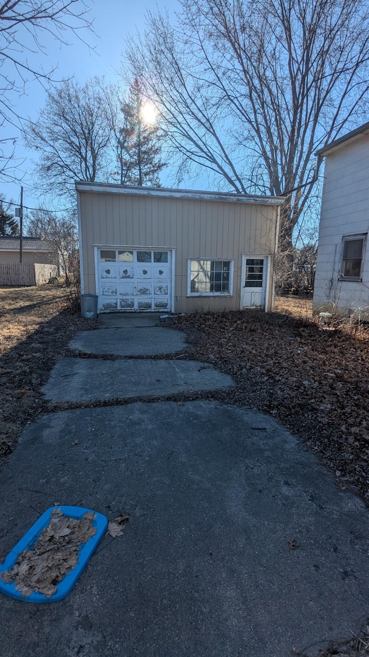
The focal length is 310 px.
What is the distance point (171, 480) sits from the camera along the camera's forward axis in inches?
92.7

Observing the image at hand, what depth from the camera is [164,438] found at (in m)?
2.93

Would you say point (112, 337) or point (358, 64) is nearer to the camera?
point (112, 337)

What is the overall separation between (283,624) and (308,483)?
1088 millimetres

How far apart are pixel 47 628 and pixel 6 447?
1676 mm

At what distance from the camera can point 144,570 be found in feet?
5.36

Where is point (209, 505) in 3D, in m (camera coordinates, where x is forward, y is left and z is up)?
(2.11, -0.17, -1.20)

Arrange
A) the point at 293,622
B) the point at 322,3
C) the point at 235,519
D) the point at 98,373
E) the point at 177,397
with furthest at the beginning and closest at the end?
the point at 322,3
the point at 98,373
the point at 177,397
the point at 235,519
the point at 293,622

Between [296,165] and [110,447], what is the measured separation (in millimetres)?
18239

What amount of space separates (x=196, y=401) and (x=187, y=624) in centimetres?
243

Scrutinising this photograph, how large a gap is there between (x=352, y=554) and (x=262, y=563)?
0.53 meters

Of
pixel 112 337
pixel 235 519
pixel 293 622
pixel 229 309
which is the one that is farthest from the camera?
pixel 229 309

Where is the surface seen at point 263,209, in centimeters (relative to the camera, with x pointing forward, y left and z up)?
(1053, -269, 403)

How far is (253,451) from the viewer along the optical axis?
2756 millimetres

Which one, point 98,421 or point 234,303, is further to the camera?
point 234,303

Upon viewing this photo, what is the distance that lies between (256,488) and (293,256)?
1475cm

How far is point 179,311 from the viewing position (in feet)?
34.2

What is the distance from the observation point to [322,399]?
11.9 ft

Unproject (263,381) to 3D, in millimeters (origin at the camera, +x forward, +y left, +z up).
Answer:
(4305, -1090, -739)

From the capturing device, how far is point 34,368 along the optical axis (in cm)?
468

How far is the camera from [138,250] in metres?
9.81

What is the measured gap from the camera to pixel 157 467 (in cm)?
251

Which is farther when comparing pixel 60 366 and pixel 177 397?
pixel 60 366
